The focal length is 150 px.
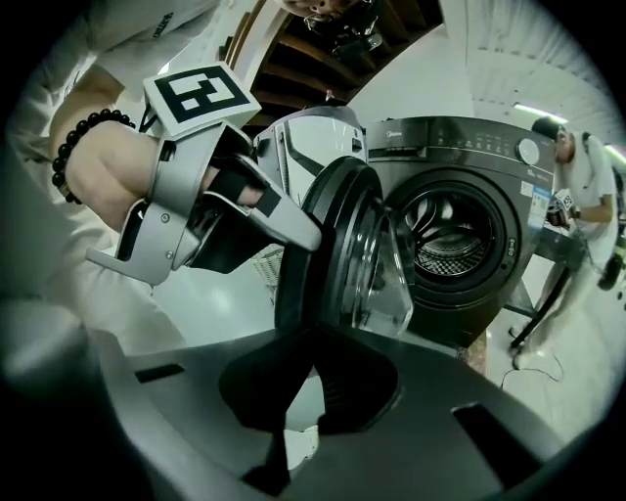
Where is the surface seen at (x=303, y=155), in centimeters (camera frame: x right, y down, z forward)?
(-5.9, -49.4, 71.0)

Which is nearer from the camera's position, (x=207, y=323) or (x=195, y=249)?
(x=195, y=249)

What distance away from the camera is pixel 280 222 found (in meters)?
0.108

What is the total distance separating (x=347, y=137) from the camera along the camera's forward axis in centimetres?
69.1

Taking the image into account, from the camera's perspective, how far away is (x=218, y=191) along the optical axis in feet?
0.265

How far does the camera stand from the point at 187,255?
80 millimetres

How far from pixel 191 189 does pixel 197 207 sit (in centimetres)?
1.8

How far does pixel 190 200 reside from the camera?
2.71 inches

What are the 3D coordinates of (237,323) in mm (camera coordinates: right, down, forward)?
(-509, 493, 847)

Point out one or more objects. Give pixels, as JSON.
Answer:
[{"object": "grey washing machine", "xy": [460, 196]}, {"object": "person", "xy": [576, 176]}]

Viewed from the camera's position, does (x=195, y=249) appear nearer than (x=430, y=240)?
Yes

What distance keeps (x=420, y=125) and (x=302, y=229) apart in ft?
1.568

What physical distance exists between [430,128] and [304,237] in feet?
1.569

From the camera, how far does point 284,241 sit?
12.6cm

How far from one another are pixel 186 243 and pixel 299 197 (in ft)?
2.632

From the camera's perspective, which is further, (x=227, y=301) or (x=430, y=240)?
(x=227, y=301)

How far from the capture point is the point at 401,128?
13.04 inches

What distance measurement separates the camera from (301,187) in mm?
792
